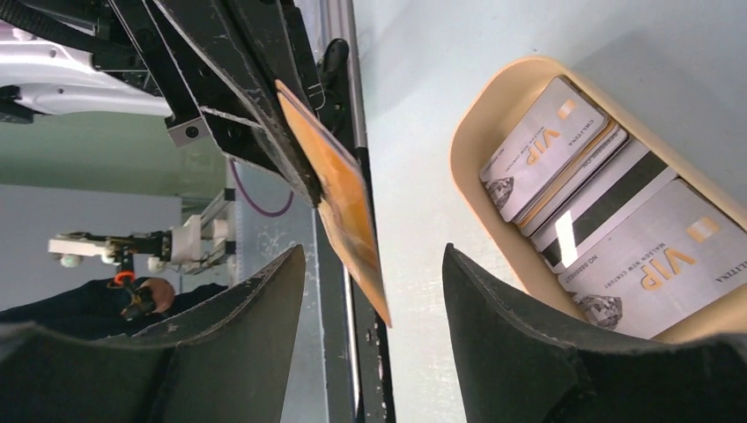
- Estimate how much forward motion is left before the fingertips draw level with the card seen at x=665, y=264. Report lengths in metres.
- 0.019 m in the pointing direction.
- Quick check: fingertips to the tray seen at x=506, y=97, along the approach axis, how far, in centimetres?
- That'd be 15.0 cm.
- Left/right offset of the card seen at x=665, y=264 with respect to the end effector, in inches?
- Looks like 5.9 in to the right.
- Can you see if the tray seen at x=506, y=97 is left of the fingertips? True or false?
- False
